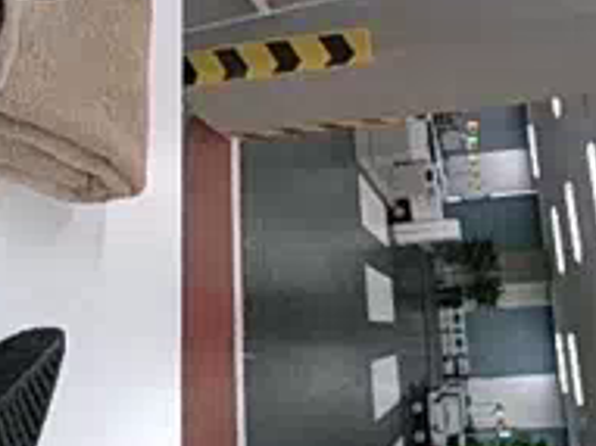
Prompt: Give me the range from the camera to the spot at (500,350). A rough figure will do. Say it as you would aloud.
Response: one thousand three hundred sixteen centimetres

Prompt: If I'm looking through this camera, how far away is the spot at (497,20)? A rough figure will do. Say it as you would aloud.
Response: two hundred twelve centimetres

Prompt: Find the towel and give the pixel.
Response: (85,45)

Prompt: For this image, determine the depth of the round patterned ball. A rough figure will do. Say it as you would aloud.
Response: not in this picture

